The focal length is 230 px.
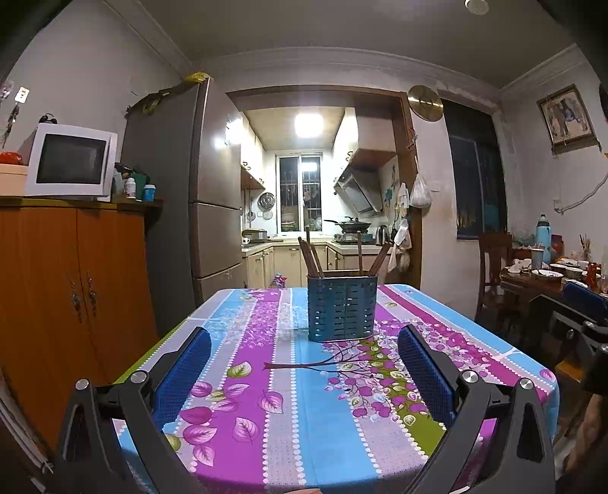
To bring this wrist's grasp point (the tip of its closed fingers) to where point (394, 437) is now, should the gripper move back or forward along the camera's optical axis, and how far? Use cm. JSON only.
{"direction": "forward", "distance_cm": 7.0}

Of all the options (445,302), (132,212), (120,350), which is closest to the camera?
(120,350)

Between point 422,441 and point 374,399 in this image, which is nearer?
point 422,441

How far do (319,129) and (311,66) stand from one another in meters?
1.363

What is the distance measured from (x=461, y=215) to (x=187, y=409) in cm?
211.3

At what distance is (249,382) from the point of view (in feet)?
1.084

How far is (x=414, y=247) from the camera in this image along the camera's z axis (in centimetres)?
165.2

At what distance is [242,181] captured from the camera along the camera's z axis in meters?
2.976

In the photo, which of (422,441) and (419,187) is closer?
(422,441)

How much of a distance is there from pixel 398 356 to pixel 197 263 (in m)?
0.898

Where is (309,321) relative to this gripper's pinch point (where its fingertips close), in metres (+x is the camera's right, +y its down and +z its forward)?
(0.013, 0.096, 0.352)

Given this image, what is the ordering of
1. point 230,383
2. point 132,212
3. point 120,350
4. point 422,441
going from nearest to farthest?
1. point 422,441
2. point 230,383
3. point 120,350
4. point 132,212

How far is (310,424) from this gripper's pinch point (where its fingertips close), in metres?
0.205

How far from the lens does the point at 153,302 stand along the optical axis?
40.10 inches

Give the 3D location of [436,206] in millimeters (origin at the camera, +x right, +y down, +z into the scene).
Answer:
(1022, -406, 1565)

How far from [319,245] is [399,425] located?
3.101m

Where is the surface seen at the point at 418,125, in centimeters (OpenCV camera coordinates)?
(92.5, -107.2, 149.0)

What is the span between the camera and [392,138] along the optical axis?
177.3 centimetres

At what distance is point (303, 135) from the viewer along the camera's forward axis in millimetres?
3003

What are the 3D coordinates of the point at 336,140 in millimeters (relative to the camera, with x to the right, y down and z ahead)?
(464, -1639, 2917)

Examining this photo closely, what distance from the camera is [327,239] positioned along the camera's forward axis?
3.317m

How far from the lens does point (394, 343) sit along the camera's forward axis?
0.440m

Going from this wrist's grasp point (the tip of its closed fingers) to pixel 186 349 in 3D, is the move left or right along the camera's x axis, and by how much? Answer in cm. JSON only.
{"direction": "left", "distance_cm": 5.2}

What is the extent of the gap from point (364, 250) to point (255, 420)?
1.775 m

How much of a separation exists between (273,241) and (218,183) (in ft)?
7.487

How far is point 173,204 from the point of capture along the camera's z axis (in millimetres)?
961

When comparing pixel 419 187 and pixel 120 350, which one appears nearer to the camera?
pixel 120 350
